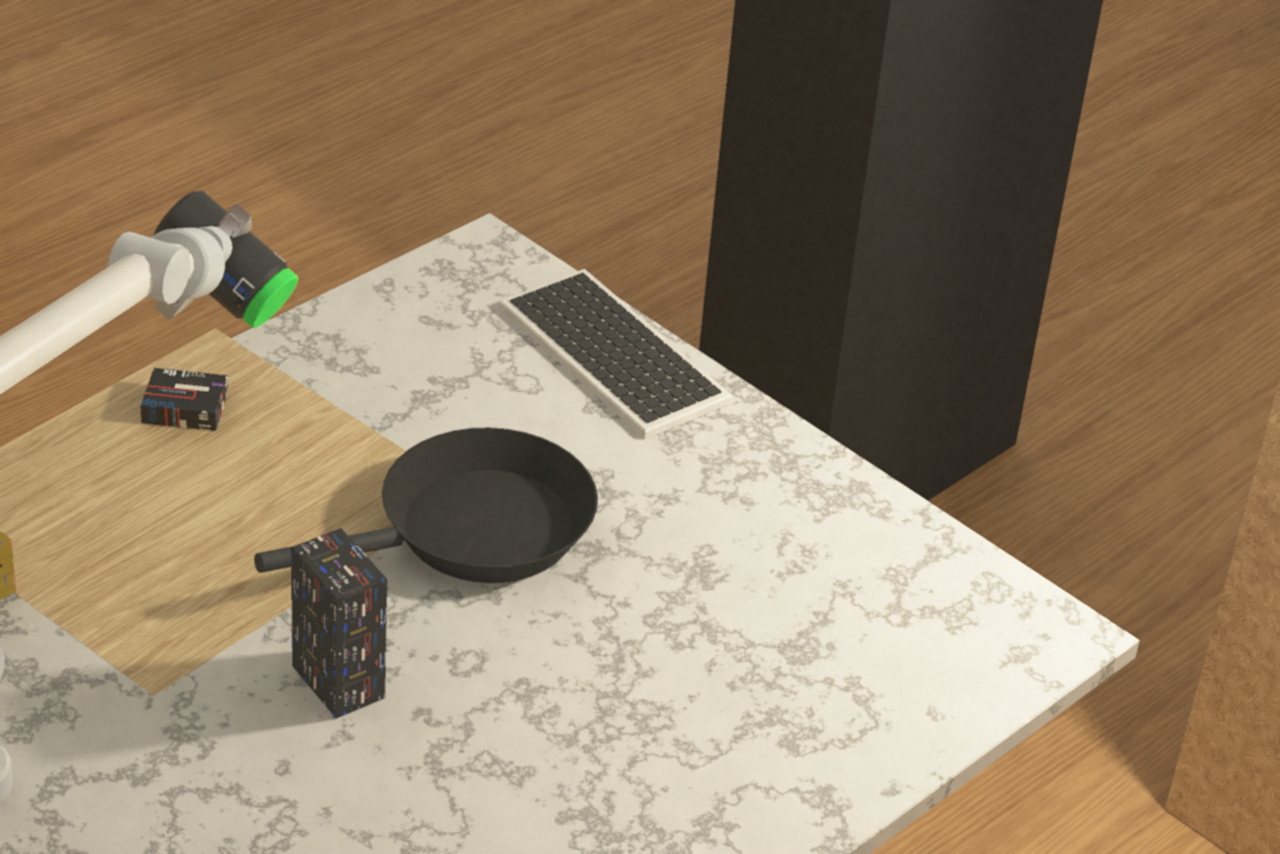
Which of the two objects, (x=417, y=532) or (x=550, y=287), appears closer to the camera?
(x=417, y=532)

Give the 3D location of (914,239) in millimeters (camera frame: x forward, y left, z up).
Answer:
(4075, -395, 270)

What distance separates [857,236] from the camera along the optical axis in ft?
12.979

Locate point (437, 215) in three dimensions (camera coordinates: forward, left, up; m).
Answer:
(5.052, 0.362, 0.378)

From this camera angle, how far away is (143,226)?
4.963 metres

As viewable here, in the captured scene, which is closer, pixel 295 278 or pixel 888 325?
pixel 295 278

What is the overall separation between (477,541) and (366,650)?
0.294 metres

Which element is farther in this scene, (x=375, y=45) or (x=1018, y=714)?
(x=375, y=45)

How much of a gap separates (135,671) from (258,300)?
40.8cm

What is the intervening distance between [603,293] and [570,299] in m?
0.044

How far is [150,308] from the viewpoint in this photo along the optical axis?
4.779 m

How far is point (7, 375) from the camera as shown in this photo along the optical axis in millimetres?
2566

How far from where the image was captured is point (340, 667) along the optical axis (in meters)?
2.869

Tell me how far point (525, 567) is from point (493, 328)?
0.479m

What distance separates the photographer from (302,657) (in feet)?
9.626

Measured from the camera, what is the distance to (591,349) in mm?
3404

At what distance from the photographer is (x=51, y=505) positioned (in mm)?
3140
